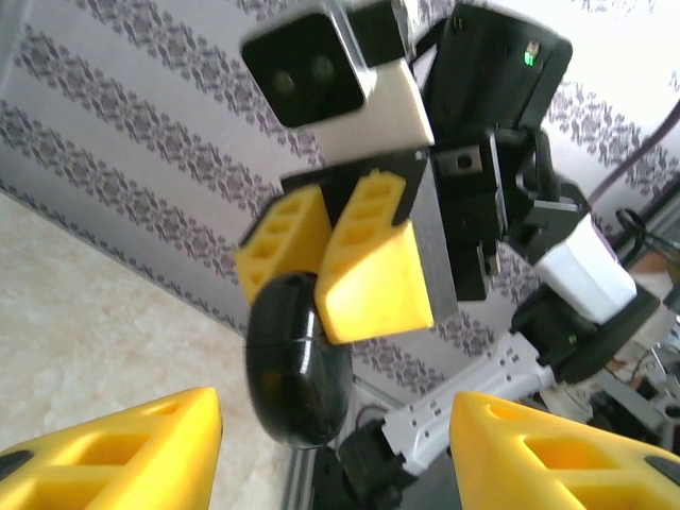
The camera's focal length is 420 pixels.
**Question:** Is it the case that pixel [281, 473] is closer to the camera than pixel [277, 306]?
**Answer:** no

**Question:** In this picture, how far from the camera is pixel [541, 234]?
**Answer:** The camera is 10.4 inches from pixel [541, 234].

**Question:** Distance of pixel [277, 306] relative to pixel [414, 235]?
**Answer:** Somewhere around 1.8 inches.

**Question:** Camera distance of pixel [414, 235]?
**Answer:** About 4.9 inches from the camera.

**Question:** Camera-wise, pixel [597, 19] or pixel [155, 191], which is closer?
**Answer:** The nearer one is pixel [597, 19].

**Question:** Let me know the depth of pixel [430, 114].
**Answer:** About 9.0 inches.

